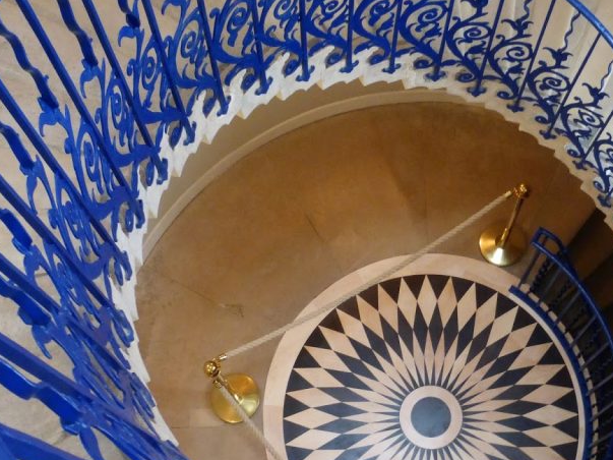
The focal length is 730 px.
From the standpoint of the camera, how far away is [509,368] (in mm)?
6373

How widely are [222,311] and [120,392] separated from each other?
3.39 meters

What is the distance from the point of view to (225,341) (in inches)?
240

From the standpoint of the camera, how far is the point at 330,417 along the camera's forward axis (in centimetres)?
616

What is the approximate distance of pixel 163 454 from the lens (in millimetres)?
2673

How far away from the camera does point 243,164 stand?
6.67 meters

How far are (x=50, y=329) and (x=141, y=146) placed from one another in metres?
1.32

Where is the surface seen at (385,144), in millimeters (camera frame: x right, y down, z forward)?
(754, -816, 6847)

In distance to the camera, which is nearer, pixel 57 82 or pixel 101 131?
pixel 101 131

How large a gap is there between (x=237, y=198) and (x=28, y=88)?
3127mm

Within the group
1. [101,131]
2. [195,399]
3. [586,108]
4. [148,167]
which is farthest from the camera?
[195,399]

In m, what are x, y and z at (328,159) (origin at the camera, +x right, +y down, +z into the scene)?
(0.21, -0.66, 6.76)

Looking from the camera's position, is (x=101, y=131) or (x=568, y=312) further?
(x=568, y=312)

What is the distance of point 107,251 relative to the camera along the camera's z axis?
3253 mm

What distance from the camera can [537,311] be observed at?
21.2ft

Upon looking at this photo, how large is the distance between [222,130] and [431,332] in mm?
2543

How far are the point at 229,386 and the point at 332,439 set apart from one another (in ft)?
3.20

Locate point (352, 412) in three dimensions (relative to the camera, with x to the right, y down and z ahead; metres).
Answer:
(0.39, 1.54, 6.20)

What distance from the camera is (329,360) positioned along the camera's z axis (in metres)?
6.31

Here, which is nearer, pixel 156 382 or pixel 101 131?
pixel 101 131

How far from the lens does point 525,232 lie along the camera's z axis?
6.55 meters

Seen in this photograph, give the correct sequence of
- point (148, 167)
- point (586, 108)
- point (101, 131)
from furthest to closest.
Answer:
point (586, 108)
point (148, 167)
point (101, 131)

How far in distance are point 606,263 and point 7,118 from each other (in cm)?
510
